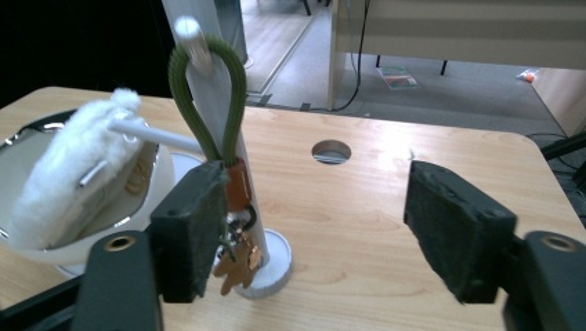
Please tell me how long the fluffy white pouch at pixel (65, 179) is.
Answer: 13.0 cm
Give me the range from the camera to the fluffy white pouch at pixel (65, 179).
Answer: 17.5 cm
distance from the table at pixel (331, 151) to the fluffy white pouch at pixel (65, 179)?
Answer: 29.2 cm
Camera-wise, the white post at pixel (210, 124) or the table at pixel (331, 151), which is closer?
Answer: the white post
